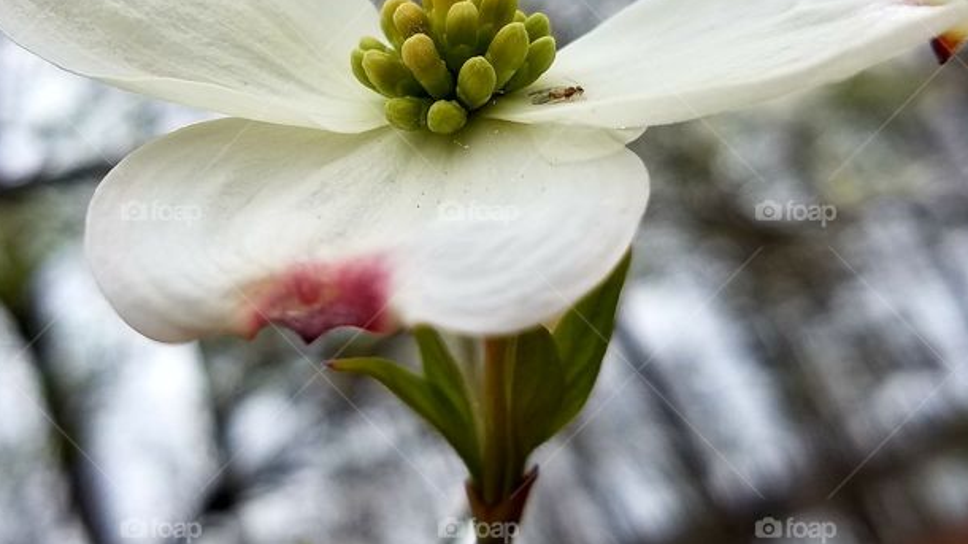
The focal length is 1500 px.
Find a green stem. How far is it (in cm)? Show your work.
Location: (497, 419)
Edges: (494, 503), (497, 337)
Apparent span = sqrt((497 - 494)^2 + (503 - 337)^2) = 166 px
Real span: about 1.1 cm
Distance = focal length * real span / apparent span = 1500 * 1.1 / 166 = 9.9 cm
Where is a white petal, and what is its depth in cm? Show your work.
Location: (354, 229)
Edges: (88, 238), (640, 214)
Apparent span = sqrt((640 - 88)^2 + (238 - 214)^2) = 553 px
Real span: about 3.3 cm
Distance = focal length * real span / apparent span = 1500 * 3.3 / 553 = 9.0 cm
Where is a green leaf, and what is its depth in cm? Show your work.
Location: (587, 341)
Edges: (551, 435), (629, 252)
Apparent span = sqrt((629 - 551)^2 + (435 - 252)^2) = 199 px
Real span: about 1.3 cm
Distance = focal length * real span / apparent span = 1500 * 1.3 / 199 = 9.8 cm
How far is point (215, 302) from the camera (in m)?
0.084
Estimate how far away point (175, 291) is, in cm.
8.4
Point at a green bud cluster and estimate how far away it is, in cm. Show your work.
Location: (451, 49)
Edges: (361, 83), (546, 16)
Apparent span = sqrt((546 - 361)^2 + (83 - 16)^2) = 197 px
Real span: about 1.5 cm
Distance = focal length * real span / apparent span = 1500 * 1.5 / 197 = 11.4 cm
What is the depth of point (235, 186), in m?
0.096
